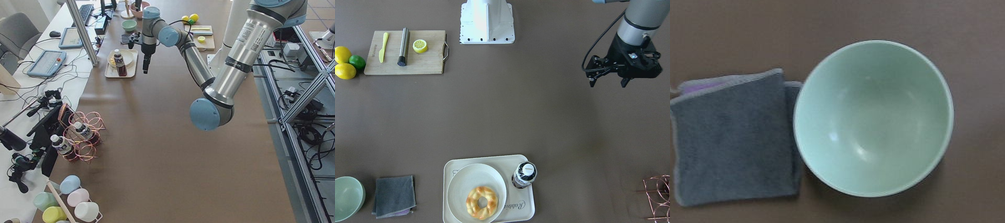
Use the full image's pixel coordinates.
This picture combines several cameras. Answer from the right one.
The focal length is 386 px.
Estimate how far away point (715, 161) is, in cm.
38.1
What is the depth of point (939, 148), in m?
0.33
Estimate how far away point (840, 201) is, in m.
0.37
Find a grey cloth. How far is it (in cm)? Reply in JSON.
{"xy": [735, 138], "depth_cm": 38.3}
